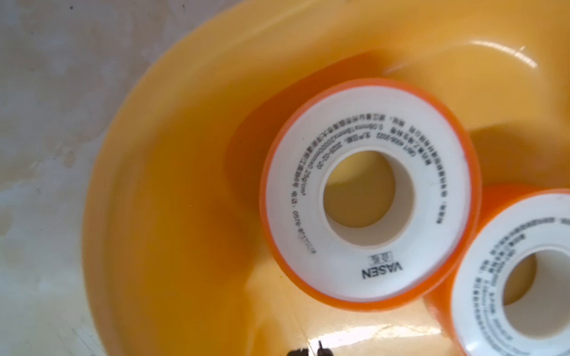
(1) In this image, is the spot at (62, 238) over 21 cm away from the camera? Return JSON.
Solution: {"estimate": false}
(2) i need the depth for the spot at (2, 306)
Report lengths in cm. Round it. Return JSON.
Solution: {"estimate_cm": 13}
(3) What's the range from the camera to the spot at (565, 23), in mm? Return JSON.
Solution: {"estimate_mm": 96}
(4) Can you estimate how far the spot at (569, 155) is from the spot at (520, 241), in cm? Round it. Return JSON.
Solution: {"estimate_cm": 4}
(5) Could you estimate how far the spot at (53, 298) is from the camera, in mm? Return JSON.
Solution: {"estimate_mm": 132}
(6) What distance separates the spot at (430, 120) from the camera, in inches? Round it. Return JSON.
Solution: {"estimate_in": 4}
